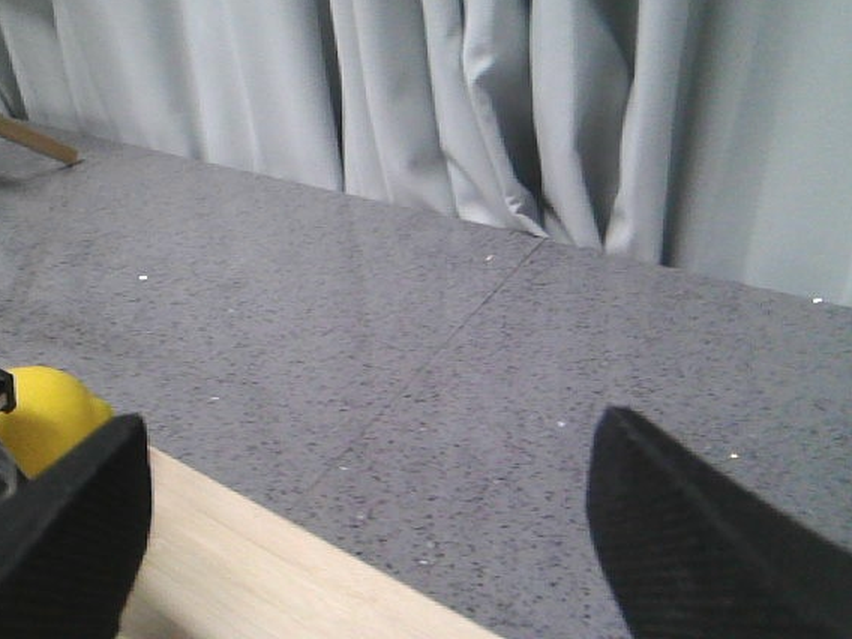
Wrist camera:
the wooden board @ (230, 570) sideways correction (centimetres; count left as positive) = 6.2
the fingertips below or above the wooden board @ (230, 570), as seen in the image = above
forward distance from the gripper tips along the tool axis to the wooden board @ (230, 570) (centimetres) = 14.9
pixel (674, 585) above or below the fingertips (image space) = below
